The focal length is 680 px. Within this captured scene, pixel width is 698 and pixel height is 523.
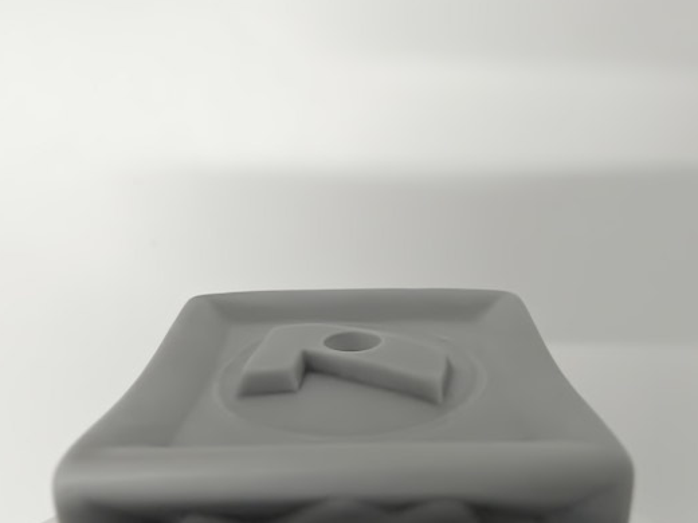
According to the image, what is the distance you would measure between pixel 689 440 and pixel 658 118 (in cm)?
11.3

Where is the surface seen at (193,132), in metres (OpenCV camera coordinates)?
(-0.048, -0.040, 0.214)

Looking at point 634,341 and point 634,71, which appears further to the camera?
point 634,341

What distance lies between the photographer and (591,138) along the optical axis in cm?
21.0

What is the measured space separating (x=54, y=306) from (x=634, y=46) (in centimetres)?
20.1

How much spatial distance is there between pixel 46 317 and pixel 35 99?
7.1 cm

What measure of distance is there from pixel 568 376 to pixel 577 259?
1.64 inches

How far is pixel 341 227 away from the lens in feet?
0.722

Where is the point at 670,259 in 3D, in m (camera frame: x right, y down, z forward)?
(0.105, -0.001, 0.219)

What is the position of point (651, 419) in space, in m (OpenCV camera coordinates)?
(0.106, 0.055, 0.234)

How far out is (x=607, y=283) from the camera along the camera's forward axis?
0.728ft

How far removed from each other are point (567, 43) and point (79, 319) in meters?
0.178

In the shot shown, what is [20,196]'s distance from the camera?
0.725ft

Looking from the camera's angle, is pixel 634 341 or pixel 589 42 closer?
pixel 589 42

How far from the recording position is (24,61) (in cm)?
21.0

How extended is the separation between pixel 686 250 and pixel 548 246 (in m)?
0.045

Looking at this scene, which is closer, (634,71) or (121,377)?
(634,71)

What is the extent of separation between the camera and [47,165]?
0.716 feet

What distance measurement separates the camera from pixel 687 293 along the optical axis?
0.222 m

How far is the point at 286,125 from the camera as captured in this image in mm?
212

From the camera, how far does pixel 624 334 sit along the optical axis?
0.226 m
